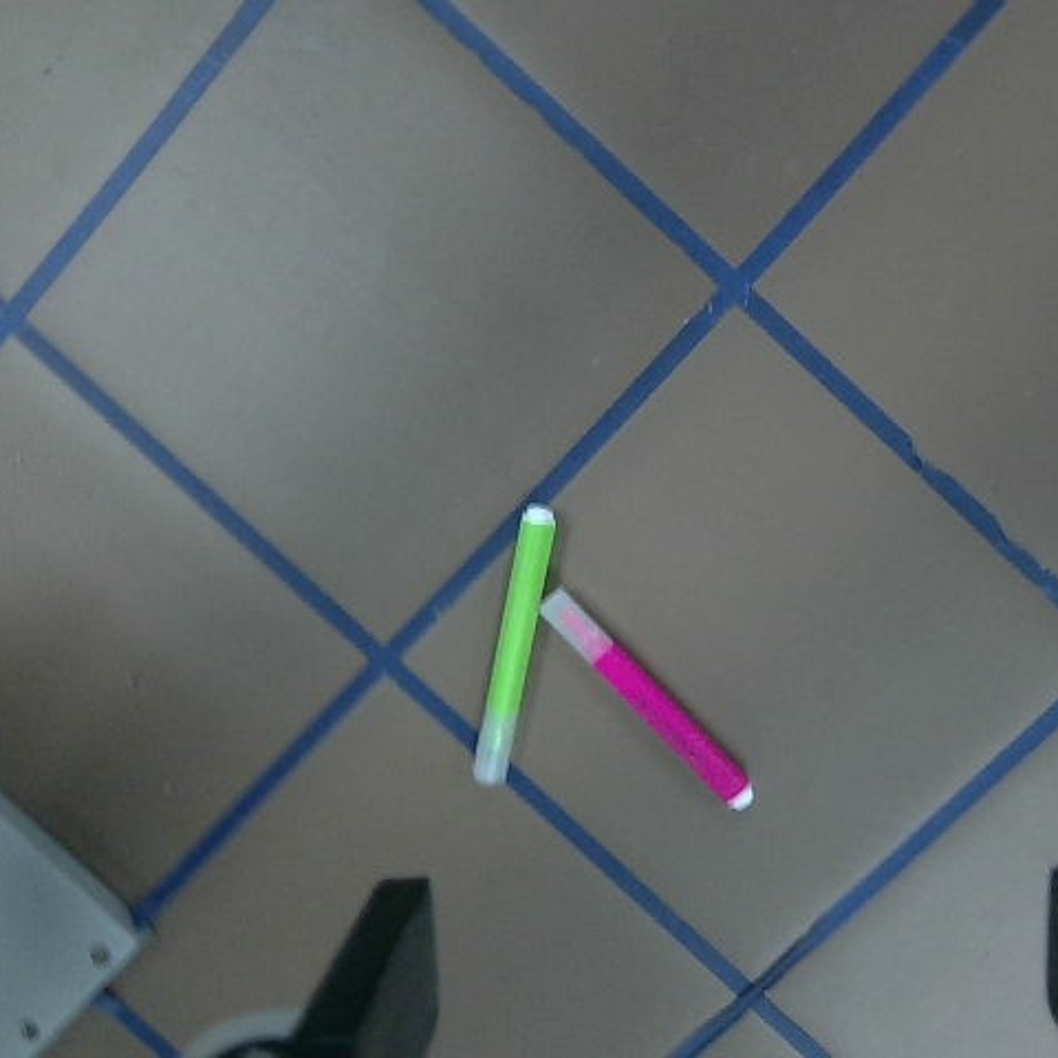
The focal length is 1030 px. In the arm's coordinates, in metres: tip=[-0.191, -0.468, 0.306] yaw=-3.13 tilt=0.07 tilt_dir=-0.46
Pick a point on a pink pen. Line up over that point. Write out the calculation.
Pink pen: pixel (657, 706)
Going straight down, the gripper lands at: (732, 601)
Offset right in the picture ≈ -0.035 m
Offset up in the picture ≈ -0.048 m
Picture right, in the arm's axes = (cos(yaw), sin(yaw)) = (cos(-3.13), sin(-3.13)) = (-1.000, -0.012)
Picture up, in the arm's axes = (-sin(yaw), cos(yaw)) = (0.012, -1.000)
Move = offset right × picture right + offset up × picture up = -0.035 × (-1.000, -0.012) + (-0.048) × (0.012, -1.000) = (0.034, 0.048) m
Target = tip + move = (-0.191, -0.468) + (0.034, 0.048) = (-0.157, -0.420) m
Length of the move = √(0.034² + 0.048²) = 0.059 m
Lined up already (within 0.02 m)? 0.059 ≥ 0.02, so no
